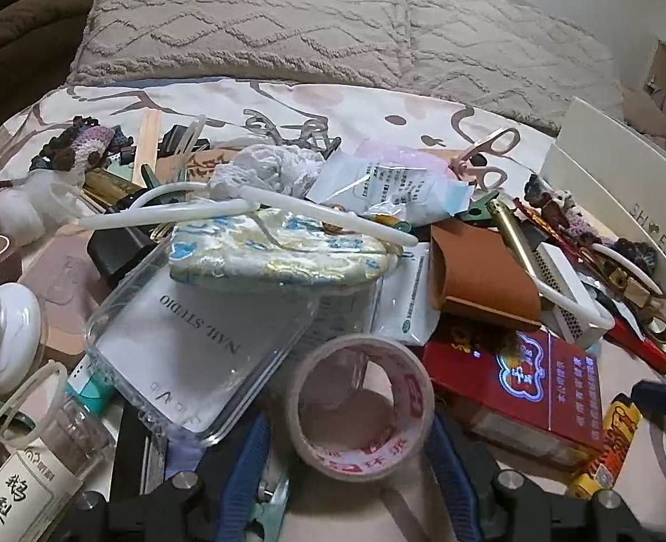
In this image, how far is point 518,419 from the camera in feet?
0.334

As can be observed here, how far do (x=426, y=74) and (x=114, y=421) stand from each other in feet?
2.426

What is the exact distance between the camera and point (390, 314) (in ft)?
0.461

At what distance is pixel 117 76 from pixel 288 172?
53.8 centimetres

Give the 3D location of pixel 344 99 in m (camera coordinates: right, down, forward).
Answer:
(0.012, -0.210, 0.391)

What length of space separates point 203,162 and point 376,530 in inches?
9.50

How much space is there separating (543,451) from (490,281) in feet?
0.232

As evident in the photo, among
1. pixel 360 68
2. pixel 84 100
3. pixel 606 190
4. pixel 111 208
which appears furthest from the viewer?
pixel 360 68

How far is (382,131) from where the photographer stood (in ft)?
1.159

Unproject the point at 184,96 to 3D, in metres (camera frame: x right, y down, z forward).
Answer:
(-0.177, -0.217, 0.360)

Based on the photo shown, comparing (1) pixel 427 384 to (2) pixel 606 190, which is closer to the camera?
(1) pixel 427 384

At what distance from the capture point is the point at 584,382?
11.8 cm

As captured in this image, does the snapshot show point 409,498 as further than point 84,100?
No

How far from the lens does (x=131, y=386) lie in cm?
9.4

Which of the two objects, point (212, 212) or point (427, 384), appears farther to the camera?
point (212, 212)

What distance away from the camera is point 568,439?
0.097m

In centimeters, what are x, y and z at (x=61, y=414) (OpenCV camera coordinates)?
(-9.2, 4.3, 8.4)

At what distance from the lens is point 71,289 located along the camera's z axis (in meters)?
0.127

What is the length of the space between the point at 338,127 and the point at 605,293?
0.966ft

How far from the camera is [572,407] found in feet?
0.351

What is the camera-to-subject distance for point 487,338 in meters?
0.129

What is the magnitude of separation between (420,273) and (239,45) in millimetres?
564

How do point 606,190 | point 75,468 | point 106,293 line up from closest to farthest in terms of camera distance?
point 75,468 → point 106,293 → point 606,190
